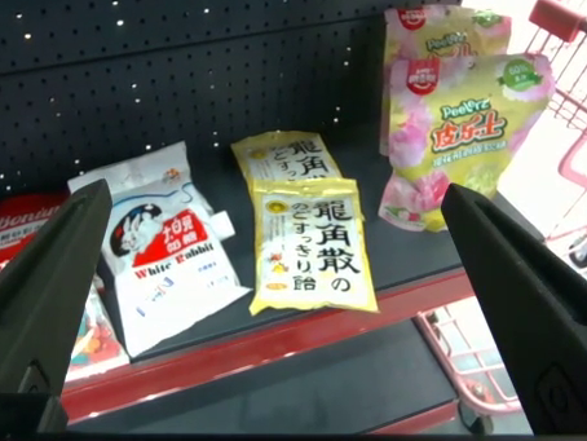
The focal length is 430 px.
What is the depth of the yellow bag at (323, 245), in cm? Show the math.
Actual size ≈ 12.2 cm
Opposite edges: (257, 247), (364, 244)
Apparent size = √((364 − 257)² + (247 − 244)²) = 107 px
Distance from the camera = focal length × actual size / apparent size = 430 × 12.2 / 107 = 49.0 cm
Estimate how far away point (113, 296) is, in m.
0.454
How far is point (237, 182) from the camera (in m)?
0.577
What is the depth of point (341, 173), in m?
0.591
